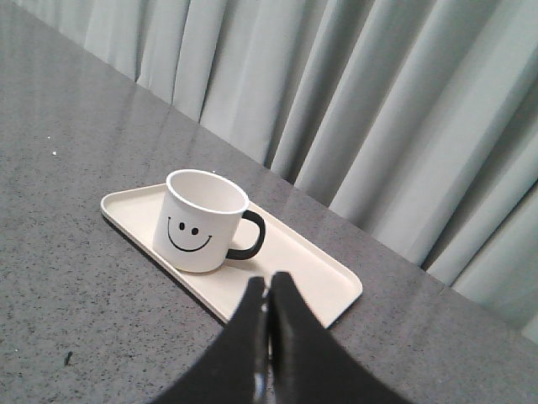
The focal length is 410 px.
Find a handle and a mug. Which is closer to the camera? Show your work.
Handle: pixel (234, 254), depth ≈ 48.6 cm
Mug: pixel (191, 229), depth ≈ 42.8 cm
Depths: 42.8 < 48.6
Answer: mug
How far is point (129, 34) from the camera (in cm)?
98.9
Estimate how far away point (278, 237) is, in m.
0.598
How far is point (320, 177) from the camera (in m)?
0.799
